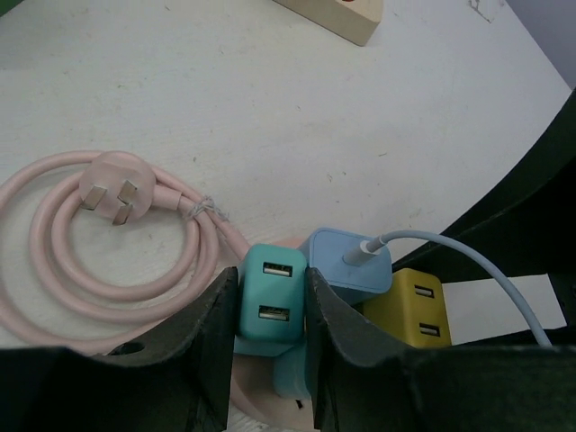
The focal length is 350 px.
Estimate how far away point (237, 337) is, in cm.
13.4
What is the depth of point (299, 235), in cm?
24.2
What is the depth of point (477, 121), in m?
0.379
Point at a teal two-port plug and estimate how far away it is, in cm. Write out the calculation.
Position in the image: (273, 290)
Endpoints: (267, 355), (276, 246)
Apparent span = sqrt((276 - 267)^2 + (355 - 246)^2) = 109 px
Physical span: about 4.6 cm
Depth = focal length * physical span / apparent span = 350 * 4.6 / 109 = 14.8 cm
